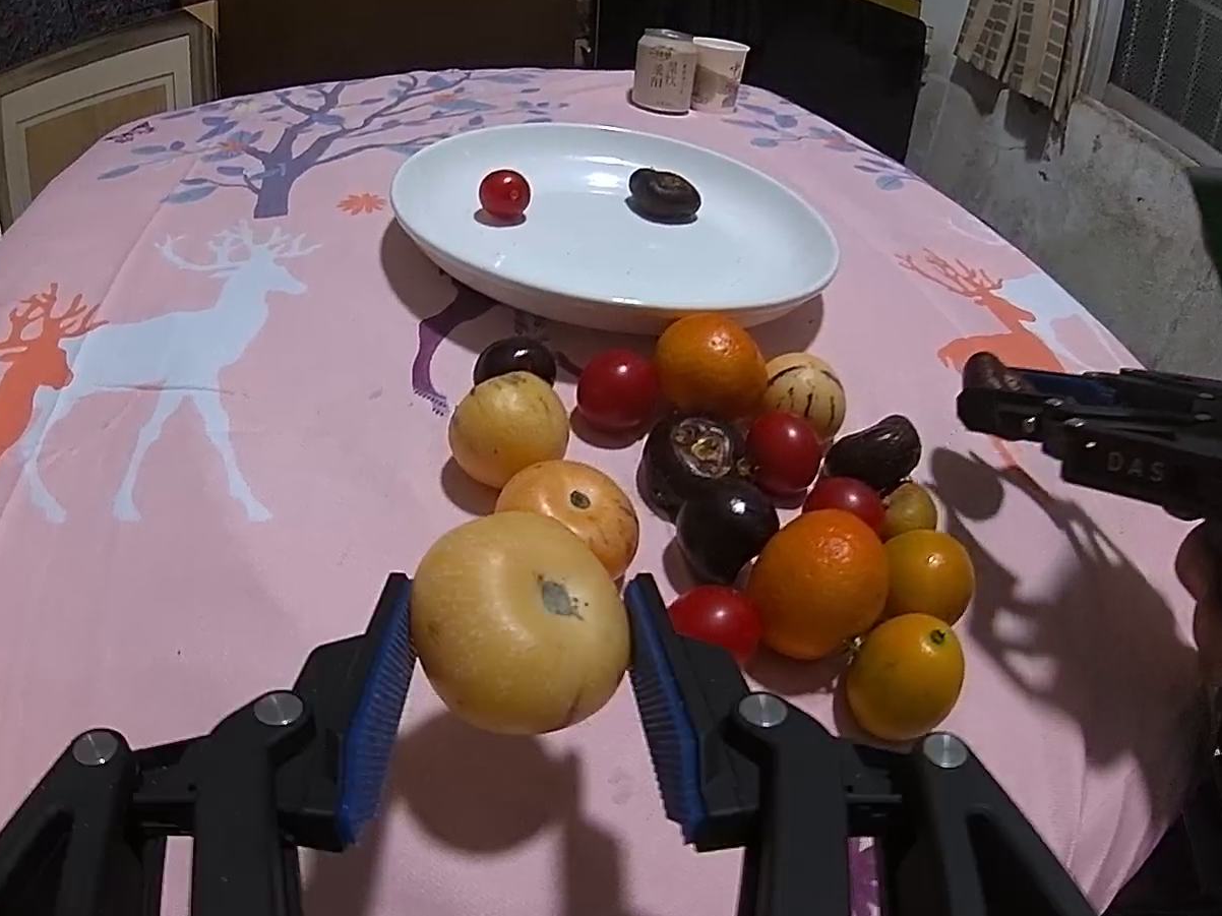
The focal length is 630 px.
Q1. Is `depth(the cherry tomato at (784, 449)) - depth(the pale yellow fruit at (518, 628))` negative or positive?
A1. Positive

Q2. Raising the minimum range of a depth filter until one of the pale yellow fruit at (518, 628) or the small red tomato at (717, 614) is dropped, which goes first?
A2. The pale yellow fruit

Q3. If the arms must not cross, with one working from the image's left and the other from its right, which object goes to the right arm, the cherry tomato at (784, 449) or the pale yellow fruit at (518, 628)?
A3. The cherry tomato

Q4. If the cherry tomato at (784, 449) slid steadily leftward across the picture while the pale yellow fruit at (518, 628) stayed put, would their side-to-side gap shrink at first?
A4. Yes

